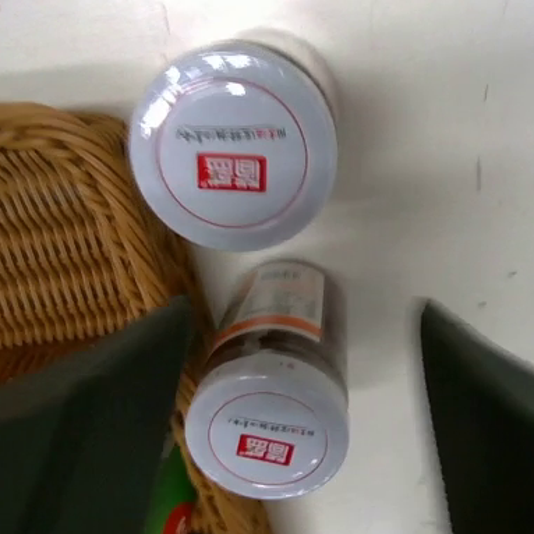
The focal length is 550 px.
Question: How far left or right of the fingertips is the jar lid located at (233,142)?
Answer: Left by 0.8 inches

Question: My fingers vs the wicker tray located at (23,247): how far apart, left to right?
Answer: Left by 5.7 inches

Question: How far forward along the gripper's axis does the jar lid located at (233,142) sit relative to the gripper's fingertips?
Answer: 1.6 inches

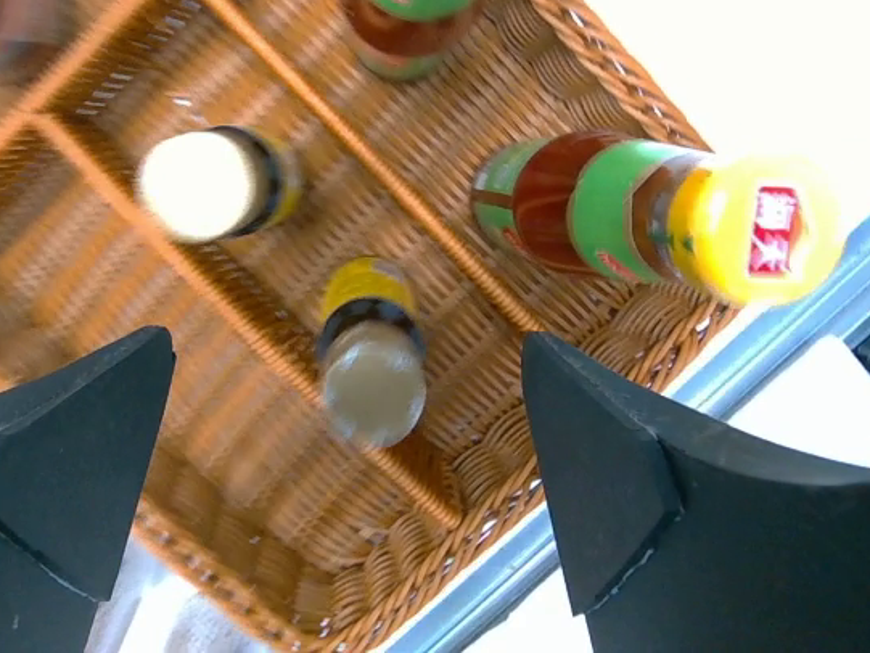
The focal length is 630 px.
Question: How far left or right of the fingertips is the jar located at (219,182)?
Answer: Left by 1.3 inches

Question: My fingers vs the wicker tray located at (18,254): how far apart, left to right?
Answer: Left by 6.6 inches

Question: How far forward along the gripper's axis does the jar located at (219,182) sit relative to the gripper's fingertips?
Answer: 1.5 inches

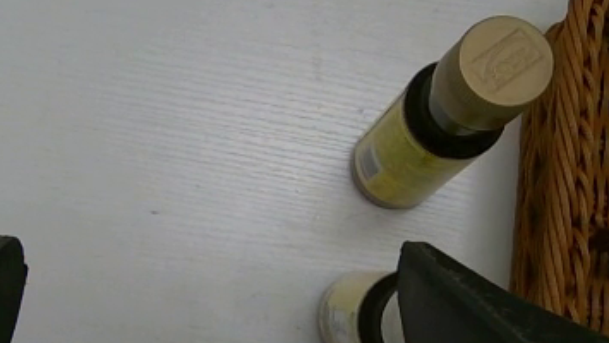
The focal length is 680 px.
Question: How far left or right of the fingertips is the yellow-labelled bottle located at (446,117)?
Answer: Right by 2.9 inches

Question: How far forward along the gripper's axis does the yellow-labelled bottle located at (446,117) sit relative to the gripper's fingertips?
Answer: 2.8 inches

